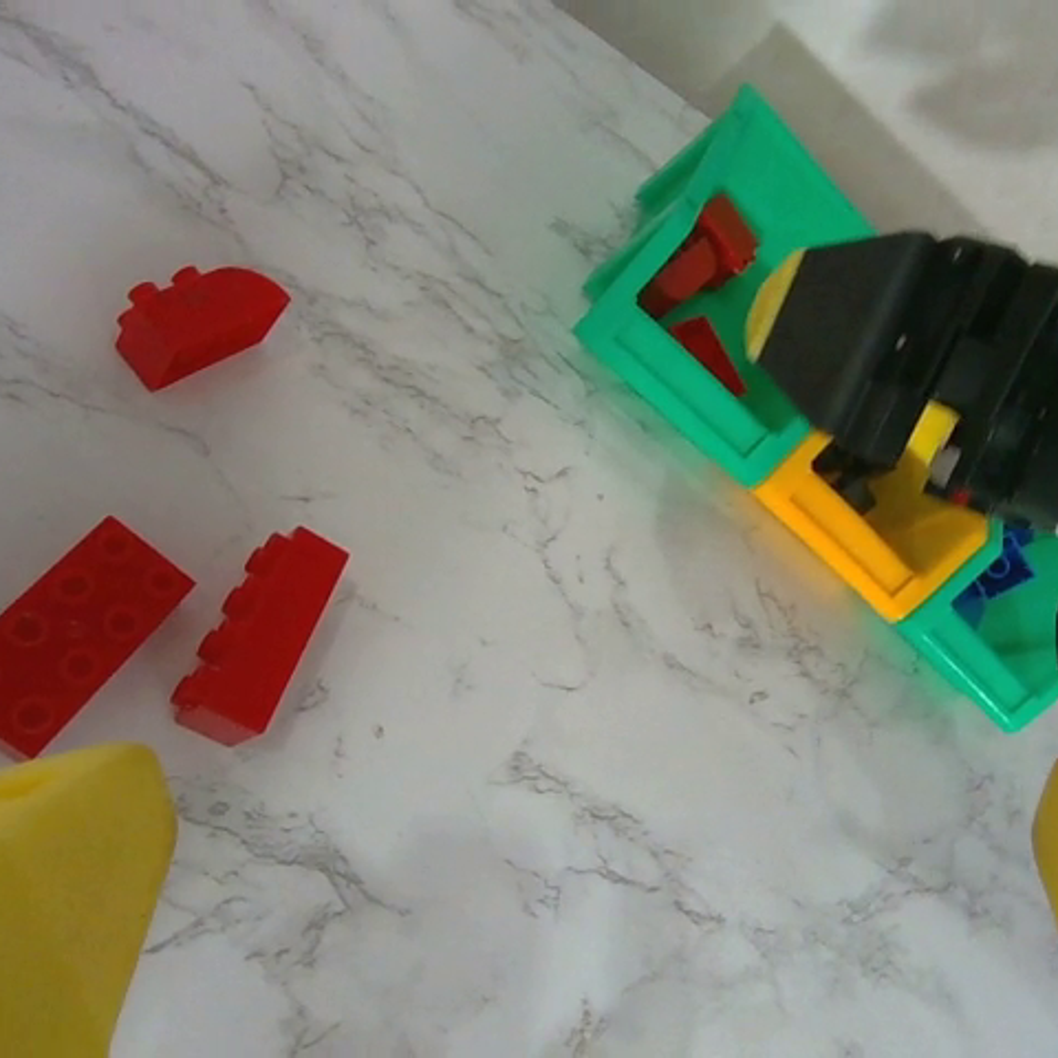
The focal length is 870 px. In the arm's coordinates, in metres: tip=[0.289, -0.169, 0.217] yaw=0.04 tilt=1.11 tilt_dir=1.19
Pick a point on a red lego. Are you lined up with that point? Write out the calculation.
Red lego: at (47, 655)
Going straight down, the gripper lands at: (135, 865)
Offset right in the image ≈ -0.038 m
Offset up in the image ≈ 0.049 m
Image right, in the arm's axes = (cos(yaw), sin(yaw)) = (cos(0.04), sin(0.04)) = (0.999, 0.040)
Image up, in the arm's axes = (-sin(yaw), cos(yaw)) = (-0.040, 0.999)
Move = offset right × image right + offset up × image up = -0.038 × (0.999, 0.040) + 0.049 × (-0.040, 0.999) = (-0.040, 0.047) m
New position = tip + move = (0.289, -0.169) + (-0.040, 0.047) = (0.249, -0.122) m
Distance to move = √((-0.040)² + 0.047²) = 0.062 m
Lined up (within 0.02 m)? 0.062 ≥ 0.02, so no
